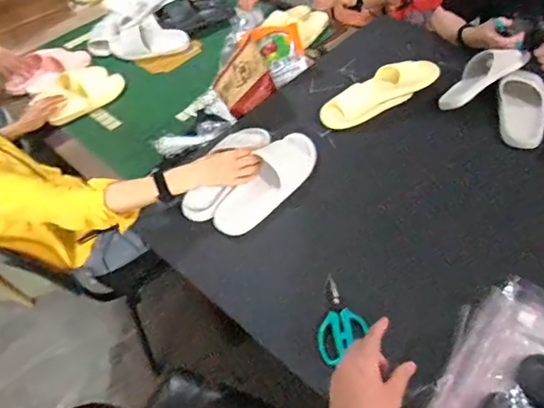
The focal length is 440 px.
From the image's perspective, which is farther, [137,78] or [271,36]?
[137,78]

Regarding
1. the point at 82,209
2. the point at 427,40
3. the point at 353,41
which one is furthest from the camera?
the point at 353,41

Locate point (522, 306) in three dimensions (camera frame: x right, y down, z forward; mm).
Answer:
(402, 164, 671)

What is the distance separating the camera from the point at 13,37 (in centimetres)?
191.3

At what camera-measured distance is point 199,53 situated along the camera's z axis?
153.4 centimetres

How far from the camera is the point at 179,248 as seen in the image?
1003 millimetres

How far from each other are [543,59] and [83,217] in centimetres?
106.9

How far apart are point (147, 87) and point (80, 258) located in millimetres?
584

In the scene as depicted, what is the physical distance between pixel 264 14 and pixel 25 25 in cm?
98.4

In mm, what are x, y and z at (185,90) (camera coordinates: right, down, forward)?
(-265, -365, 1437)

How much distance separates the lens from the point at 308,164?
0.99 m

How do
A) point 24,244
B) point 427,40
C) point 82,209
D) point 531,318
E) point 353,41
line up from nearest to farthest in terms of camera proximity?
1. point 531,318
2. point 82,209
3. point 24,244
4. point 427,40
5. point 353,41

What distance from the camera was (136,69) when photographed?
153.0 cm

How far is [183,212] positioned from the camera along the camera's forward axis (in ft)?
3.21

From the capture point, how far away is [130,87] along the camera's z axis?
1491 mm

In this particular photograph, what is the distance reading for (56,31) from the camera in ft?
6.16

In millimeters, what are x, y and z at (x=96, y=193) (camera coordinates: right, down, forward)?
(-329, -25, 917)

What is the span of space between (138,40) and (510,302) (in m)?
1.40

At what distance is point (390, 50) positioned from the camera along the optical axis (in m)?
1.40

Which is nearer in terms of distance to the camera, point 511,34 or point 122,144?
point 511,34

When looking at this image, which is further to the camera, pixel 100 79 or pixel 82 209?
pixel 100 79

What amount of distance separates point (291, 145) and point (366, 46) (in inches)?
25.77

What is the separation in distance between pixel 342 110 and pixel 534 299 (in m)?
0.61
